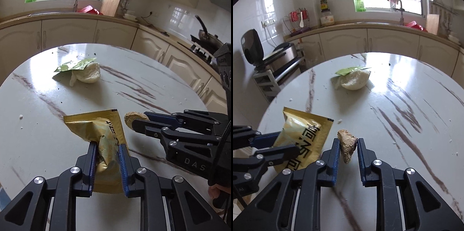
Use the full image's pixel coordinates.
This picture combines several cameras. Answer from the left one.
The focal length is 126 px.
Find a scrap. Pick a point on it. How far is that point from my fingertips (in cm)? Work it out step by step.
Where the fingertips would meet: pixel (107, 148), depth ≈ 13.1 cm
Scrap: pixel (133, 118), depth ≈ 16.0 cm
Ahead = object depth - fingertip depth = 16.0 - 13.1 = 2.9 cm
Right of the fingertips ≈ 3.4 cm
Down from the fingertips ≈ -3.2 cm
Distance = √(ahead² + right² + down²) = √(2.9² + 3.4² + (-3.2)²) = 5.5 cm
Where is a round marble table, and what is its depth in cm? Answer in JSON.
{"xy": [27, 135], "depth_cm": 15.1}
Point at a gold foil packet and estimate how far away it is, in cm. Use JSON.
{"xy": [101, 128], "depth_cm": 11.4}
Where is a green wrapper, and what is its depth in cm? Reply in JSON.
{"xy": [75, 65], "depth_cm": 24.4}
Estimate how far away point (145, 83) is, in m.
0.305
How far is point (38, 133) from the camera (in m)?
0.158
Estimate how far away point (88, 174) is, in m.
0.077
